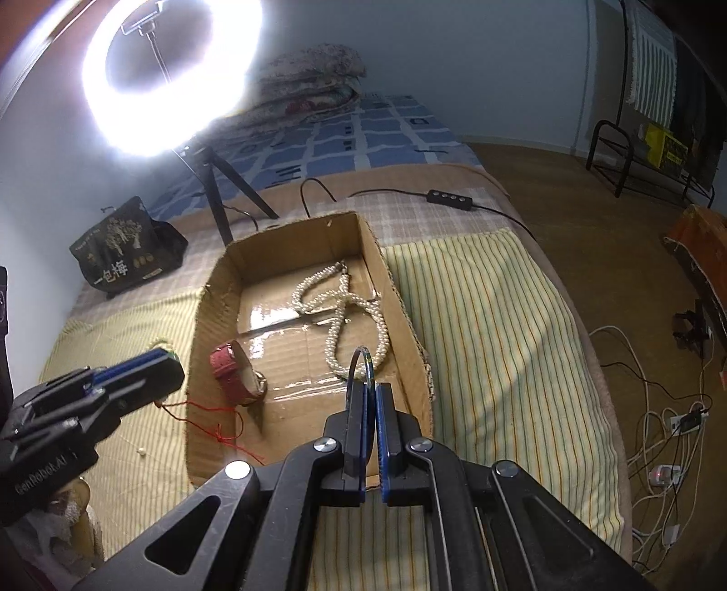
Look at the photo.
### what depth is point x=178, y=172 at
83.6 cm

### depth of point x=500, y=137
133.4 cm

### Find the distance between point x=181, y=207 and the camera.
58.9 cm

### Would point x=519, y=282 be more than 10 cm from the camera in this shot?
yep

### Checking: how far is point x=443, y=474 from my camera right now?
6.4 cm

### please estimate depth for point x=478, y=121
126.6 cm

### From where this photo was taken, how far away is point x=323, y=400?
22.8 cm

